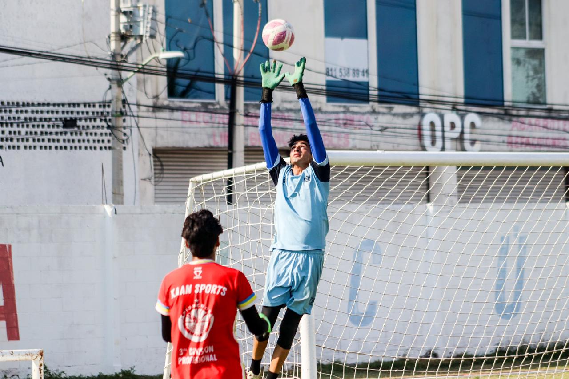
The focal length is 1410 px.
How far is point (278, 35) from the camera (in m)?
10.781
